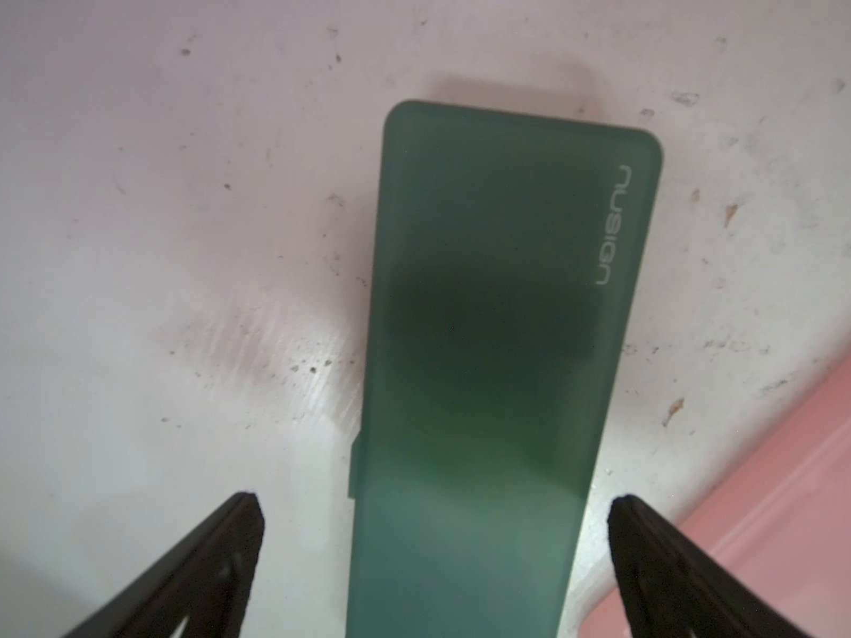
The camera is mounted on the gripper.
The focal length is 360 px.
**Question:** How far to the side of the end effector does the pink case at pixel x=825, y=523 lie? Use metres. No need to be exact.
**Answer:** Estimate: 0.14 metres to the right.

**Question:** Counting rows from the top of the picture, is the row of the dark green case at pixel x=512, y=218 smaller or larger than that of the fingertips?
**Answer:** The row number is smaller for the dark green case at pixel x=512, y=218.

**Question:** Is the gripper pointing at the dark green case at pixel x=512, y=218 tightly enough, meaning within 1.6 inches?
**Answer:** No.

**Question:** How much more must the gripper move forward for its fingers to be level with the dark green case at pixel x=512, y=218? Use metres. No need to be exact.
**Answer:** The dark green case at pixel x=512, y=218: 0.03 metres.

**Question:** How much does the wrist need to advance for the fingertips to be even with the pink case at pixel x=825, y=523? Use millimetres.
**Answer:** 21 millimetres ahead.

